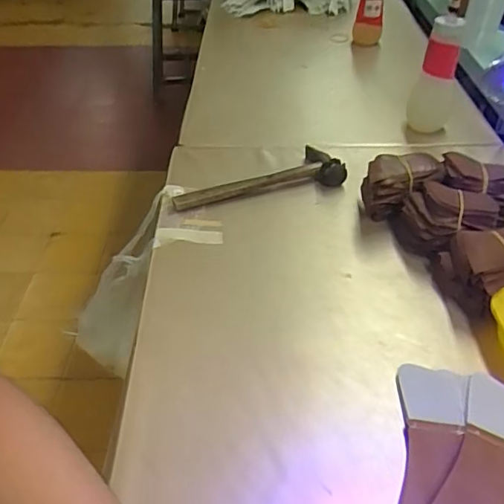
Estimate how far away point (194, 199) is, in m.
0.710
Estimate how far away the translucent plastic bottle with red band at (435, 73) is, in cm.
81.0
